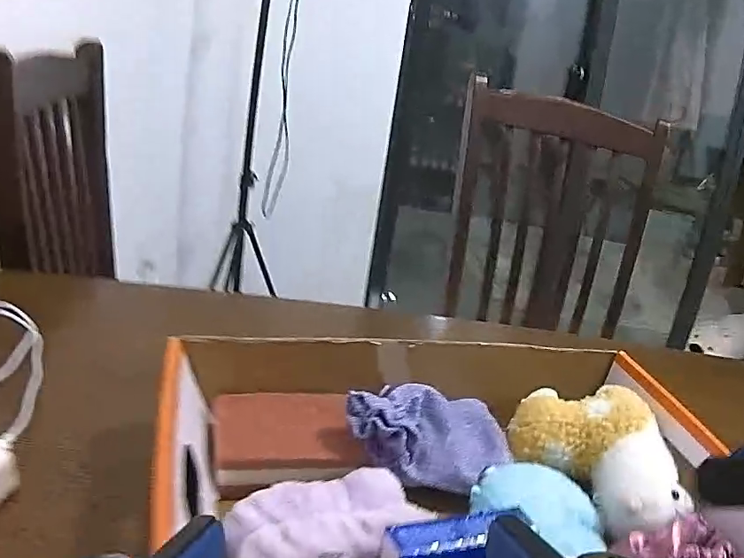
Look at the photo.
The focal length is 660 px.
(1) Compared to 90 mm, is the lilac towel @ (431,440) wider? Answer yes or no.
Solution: no
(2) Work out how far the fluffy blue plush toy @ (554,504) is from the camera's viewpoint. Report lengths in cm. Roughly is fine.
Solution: approximately 35 cm
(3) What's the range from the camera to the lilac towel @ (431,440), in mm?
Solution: approximately 388 mm
